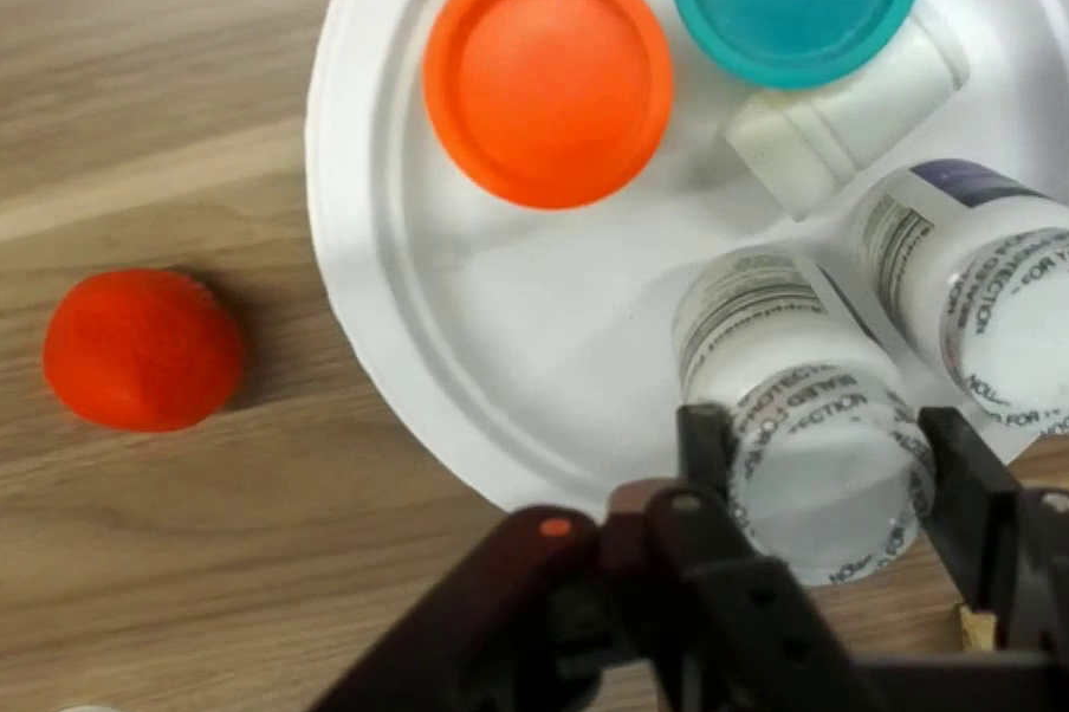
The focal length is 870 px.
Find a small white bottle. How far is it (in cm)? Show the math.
Location: (849, 124)
Edges: (757, 176), (941, 20)
Apparent size = √((941 − 757)² + (176 − 20)²) = 241 px
True size ≈ 5.4 cm
Depth = focal length × true size / apparent size = 870 × 5.4 / 241 = 19.5 cm
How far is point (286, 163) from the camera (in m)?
0.234
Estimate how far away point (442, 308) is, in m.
0.241
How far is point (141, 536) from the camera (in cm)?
27.6
